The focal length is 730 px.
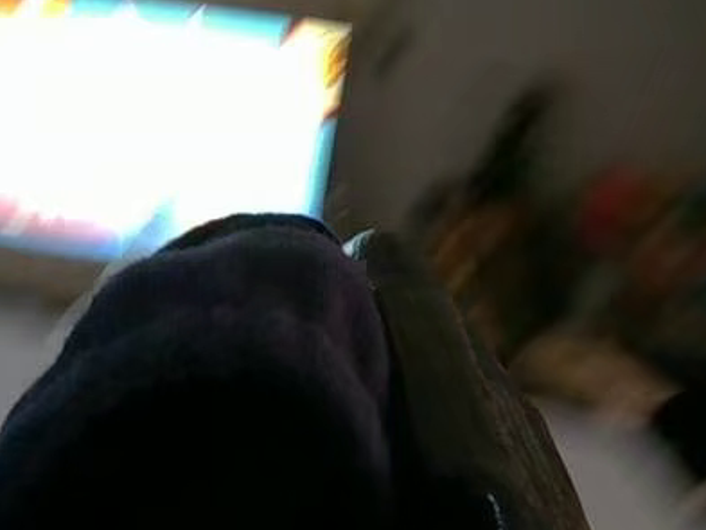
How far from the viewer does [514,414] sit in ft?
0.22

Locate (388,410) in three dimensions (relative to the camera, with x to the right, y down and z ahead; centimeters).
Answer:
(0.3, 1.3, 6.5)

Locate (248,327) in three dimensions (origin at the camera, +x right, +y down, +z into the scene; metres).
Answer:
(-0.009, 0.005, 0.059)

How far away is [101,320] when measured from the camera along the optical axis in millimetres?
64

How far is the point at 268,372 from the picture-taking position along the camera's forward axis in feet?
0.19

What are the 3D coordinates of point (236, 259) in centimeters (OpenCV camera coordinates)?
(-1.1, 0.0, 6.5)

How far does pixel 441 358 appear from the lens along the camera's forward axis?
68 mm

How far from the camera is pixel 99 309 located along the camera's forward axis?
6.6 centimetres

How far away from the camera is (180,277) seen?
2.55 inches

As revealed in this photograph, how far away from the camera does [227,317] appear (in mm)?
60

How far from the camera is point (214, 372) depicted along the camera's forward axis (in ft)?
0.19

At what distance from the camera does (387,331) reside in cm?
7.1
